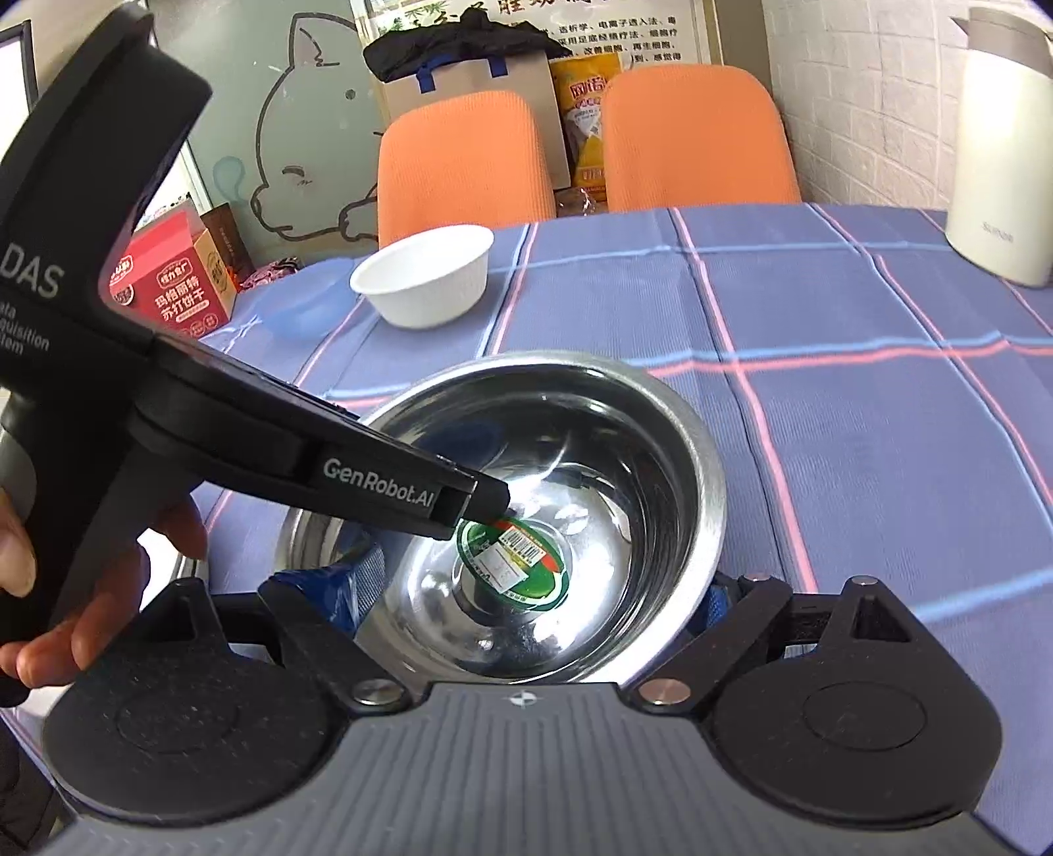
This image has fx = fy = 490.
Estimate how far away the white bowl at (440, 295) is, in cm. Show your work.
True size ~ 8.7 cm
Edge pixels: (369, 299), (487, 259)
Size in pixels = sqrt((487 - 369)**2 + (299 - 259)**2) = 125 px
Distance = focal length * true size / size in pixels = 490 * 8.7 / 125 = 34.1 cm
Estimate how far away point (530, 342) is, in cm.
31.2
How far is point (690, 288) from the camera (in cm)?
32.4
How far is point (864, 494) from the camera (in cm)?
17.4
